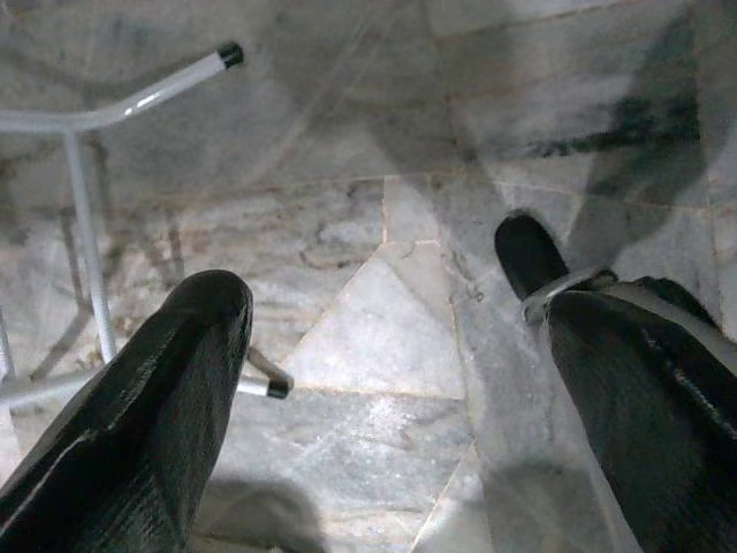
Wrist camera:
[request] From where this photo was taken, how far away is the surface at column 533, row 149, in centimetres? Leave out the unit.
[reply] 56.6
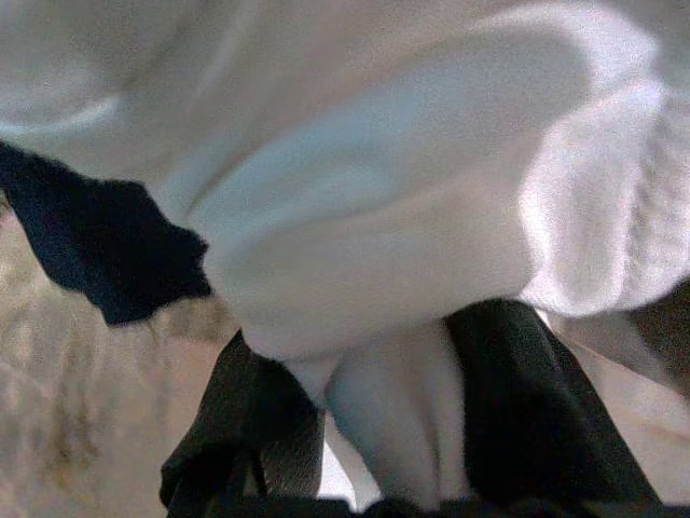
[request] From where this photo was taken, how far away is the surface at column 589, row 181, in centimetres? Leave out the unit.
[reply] 6.5
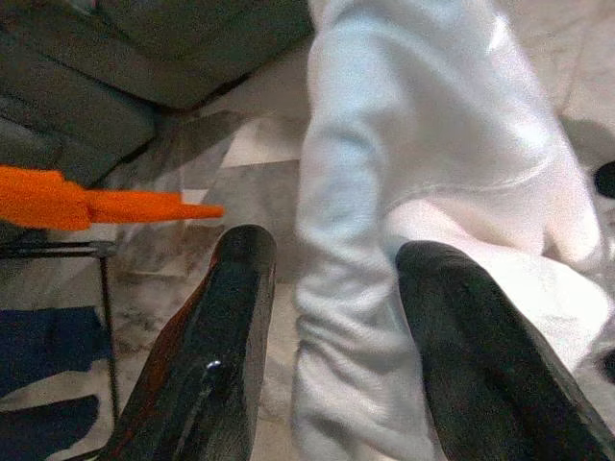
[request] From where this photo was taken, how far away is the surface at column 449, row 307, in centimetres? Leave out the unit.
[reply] 6.8
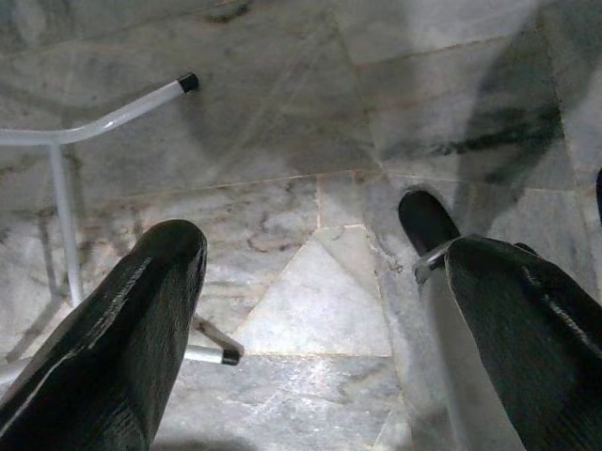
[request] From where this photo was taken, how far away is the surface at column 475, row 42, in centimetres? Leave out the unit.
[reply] 55.7
